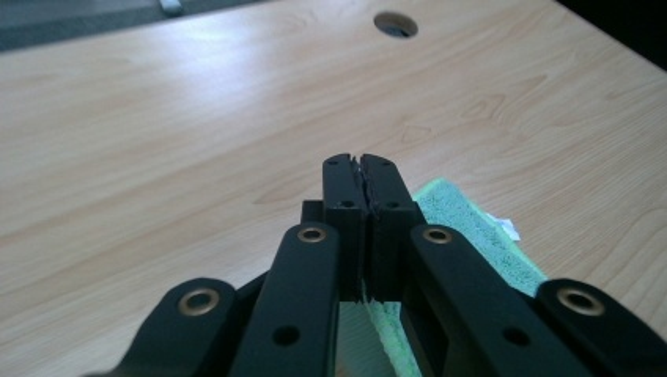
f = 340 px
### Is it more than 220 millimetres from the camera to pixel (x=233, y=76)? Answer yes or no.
yes

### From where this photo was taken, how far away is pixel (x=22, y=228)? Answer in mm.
about 192 millimetres

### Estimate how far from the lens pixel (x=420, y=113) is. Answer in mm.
about 291 millimetres

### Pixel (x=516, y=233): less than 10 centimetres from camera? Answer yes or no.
no

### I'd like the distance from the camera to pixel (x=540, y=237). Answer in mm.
about 238 millimetres

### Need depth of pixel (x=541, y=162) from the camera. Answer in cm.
about 28.0 centimetres

